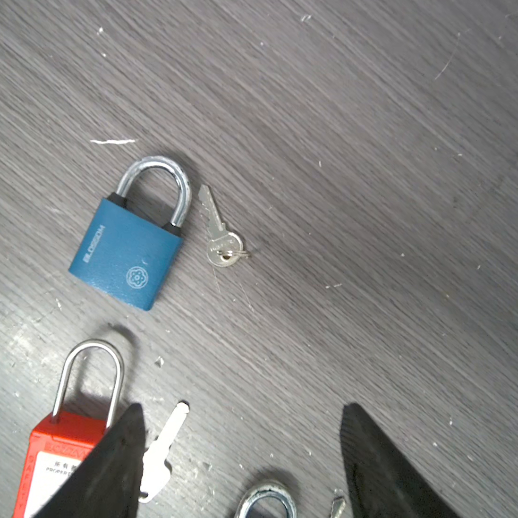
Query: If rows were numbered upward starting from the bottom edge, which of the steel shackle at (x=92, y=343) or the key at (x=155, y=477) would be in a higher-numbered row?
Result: the steel shackle
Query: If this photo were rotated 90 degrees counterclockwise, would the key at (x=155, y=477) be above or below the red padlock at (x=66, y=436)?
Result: above
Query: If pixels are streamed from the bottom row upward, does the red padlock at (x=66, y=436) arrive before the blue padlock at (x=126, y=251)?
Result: yes
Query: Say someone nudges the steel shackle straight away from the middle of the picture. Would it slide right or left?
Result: left
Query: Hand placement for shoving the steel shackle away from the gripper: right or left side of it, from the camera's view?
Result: right
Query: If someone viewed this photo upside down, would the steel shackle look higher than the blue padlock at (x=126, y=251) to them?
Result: yes
